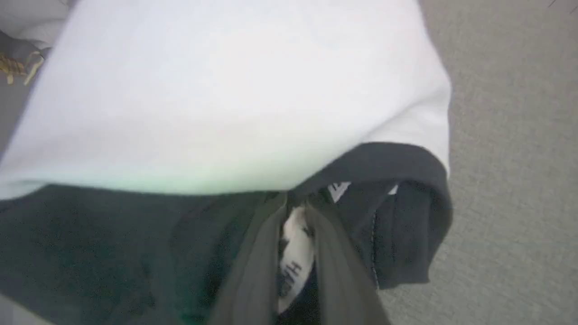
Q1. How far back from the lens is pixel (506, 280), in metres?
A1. Roughly 0.100 metres

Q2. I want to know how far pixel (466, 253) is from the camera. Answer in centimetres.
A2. Roughly 10.6 centimetres

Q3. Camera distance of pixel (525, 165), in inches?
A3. Roughly 4.4 inches

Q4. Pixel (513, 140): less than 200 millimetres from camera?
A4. Yes

